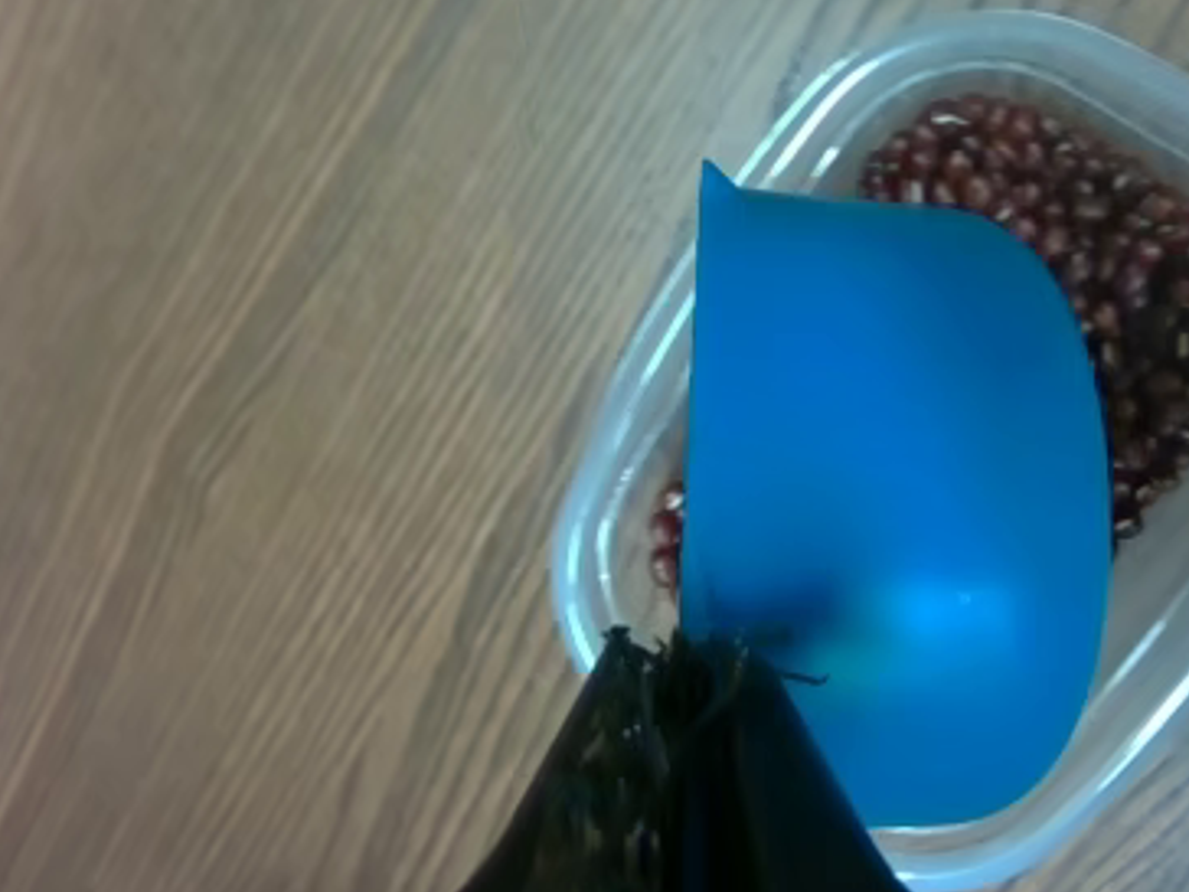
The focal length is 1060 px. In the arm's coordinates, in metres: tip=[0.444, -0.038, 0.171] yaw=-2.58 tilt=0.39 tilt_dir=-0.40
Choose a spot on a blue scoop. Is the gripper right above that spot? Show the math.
Blue scoop: pixel (899, 547)
Spot straight below the gripper: (876, 377)
Error right in the image ~ 0.016 m
Error up in the image ~ 0.012 m, ignoring height (the point only appears below the landing spot because of the viewpoint)
Image right, in the arm's axes = (cos(yaw), sin(yaw)) = (cos(-2.58), sin(-2.58)) = (-0.846, -0.533)
Image up, in the arm's axes = (-sin(yaw), cos(yaw)) = (0.533, -0.846)
Move = error right * image right + error up * image up = 0.016 * (-0.846, -0.533) + 0.012 * (0.533, -0.846) = (-0.007, -0.019) m
New position = tip + move = (0.444, -0.038) + (-0.007, -0.019) = (0.437, -0.057) m
Distance to move = sqrt((-0.007)**2 + (-0.019)**2) = 0.02025 m
Lined up (within 0.02 m)? 0.02025 >= 0.02, so no
